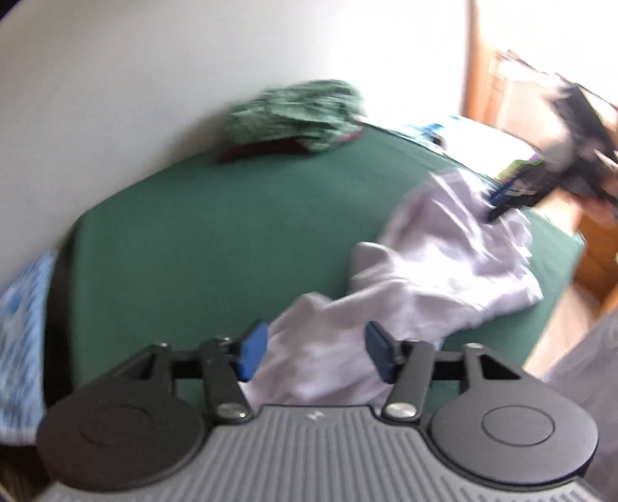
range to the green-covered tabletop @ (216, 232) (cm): 41.4
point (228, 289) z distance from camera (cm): 33.5
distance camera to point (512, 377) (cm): 7.0
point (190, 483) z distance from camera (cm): 3.7
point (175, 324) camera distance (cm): 30.7
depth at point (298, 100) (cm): 57.9
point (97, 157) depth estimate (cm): 52.5
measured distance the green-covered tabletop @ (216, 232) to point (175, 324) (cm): 16.1
